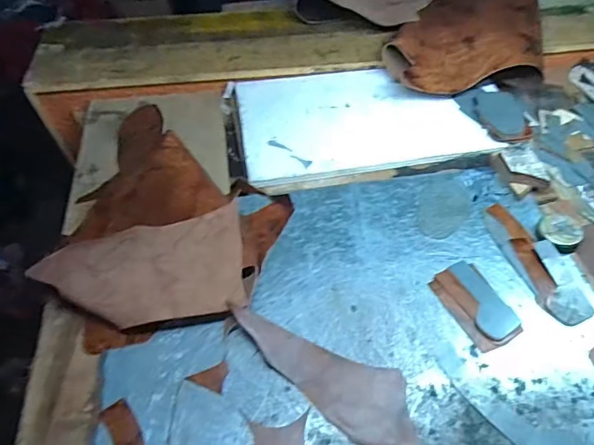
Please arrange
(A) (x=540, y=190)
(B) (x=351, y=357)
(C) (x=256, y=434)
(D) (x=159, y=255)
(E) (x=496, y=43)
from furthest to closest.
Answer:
(E) (x=496, y=43) → (A) (x=540, y=190) → (D) (x=159, y=255) → (B) (x=351, y=357) → (C) (x=256, y=434)

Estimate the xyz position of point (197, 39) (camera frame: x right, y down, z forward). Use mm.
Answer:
(-242, -462, 1177)

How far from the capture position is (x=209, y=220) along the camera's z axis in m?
0.753

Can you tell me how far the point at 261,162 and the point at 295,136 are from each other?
97mm

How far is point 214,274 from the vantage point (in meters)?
0.694

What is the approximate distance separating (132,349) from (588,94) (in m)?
1.146

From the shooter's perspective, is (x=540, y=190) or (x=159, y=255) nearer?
(x=159, y=255)

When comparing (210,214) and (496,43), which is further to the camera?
(496,43)

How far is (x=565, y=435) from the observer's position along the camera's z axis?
51.6 cm

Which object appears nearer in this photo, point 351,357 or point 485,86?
point 351,357

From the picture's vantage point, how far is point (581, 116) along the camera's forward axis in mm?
972

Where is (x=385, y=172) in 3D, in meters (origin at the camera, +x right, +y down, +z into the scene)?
(0.183, -0.101, 0.881)

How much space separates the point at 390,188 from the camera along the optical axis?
2.780ft

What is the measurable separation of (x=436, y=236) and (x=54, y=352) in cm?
60.7

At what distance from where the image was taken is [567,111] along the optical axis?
0.987m

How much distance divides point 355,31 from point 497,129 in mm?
455

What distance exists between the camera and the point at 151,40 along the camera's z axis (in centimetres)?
116.2

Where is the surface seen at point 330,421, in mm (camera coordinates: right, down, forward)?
(46, 262, 568)

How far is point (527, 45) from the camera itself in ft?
3.055

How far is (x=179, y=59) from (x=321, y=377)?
2.787ft

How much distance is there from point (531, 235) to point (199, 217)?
576 millimetres

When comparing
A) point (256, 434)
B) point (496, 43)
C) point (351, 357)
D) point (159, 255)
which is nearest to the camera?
point (256, 434)

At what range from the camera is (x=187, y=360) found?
2.105ft
